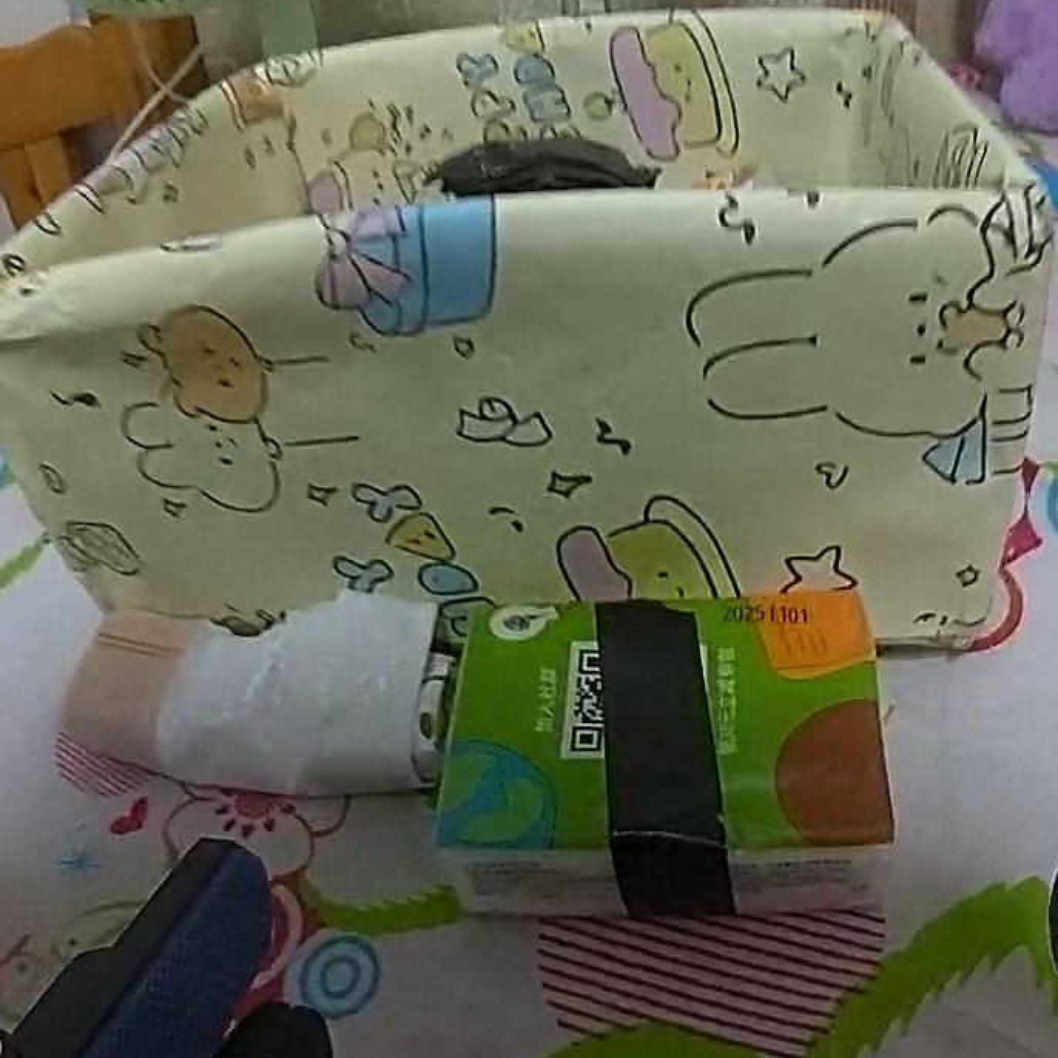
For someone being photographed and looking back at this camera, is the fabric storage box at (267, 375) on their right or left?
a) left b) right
b

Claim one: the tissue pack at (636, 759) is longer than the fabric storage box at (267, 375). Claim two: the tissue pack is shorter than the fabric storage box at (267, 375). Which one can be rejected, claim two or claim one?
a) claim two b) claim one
b

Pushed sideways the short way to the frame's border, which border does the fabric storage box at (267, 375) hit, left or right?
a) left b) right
a

